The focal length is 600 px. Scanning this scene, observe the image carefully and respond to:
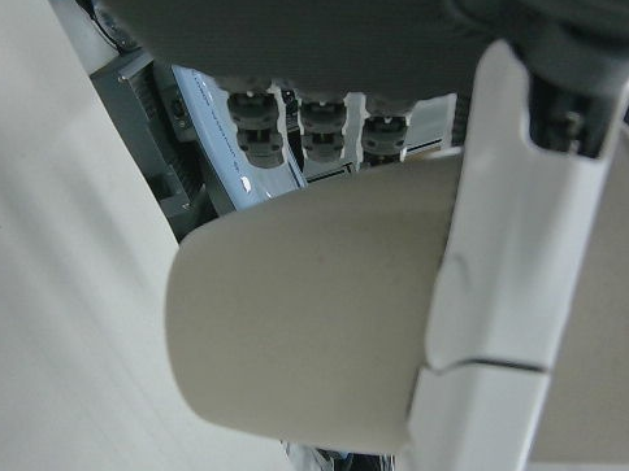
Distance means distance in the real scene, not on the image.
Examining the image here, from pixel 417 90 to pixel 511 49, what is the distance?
2.1 centimetres

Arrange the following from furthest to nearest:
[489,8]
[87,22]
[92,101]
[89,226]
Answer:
1. [87,22]
2. [92,101]
3. [89,226]
4. [489,8]

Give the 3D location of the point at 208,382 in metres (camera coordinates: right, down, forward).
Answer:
(-0.022, 0.031, 0.126)

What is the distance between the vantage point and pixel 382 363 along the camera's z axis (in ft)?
0.354

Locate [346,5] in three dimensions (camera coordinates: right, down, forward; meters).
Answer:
(0.004, -0.030, 0.079)

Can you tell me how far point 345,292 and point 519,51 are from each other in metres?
0.053

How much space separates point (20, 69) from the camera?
293 mm

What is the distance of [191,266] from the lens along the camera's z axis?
129 millimetres

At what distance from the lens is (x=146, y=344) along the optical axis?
332 millimetres

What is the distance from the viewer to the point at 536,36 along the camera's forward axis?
7.1 cm

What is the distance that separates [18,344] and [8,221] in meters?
0.053

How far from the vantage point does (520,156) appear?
0.074 m

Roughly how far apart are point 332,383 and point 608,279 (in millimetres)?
51

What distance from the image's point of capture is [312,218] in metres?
0.118

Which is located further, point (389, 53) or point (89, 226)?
point (89, 226)

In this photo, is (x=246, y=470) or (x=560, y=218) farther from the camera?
(x=246, y=470)

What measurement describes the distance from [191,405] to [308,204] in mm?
52

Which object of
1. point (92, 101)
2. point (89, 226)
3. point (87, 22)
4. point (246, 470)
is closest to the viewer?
point (89, 226)

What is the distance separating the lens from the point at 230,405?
0.126 m

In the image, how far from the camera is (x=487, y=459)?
0.085 metres

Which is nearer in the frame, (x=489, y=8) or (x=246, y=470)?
(x=489, y=8)

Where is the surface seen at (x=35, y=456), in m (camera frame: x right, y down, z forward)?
(-0.109, 0.087, 0.236)

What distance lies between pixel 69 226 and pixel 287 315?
216mm
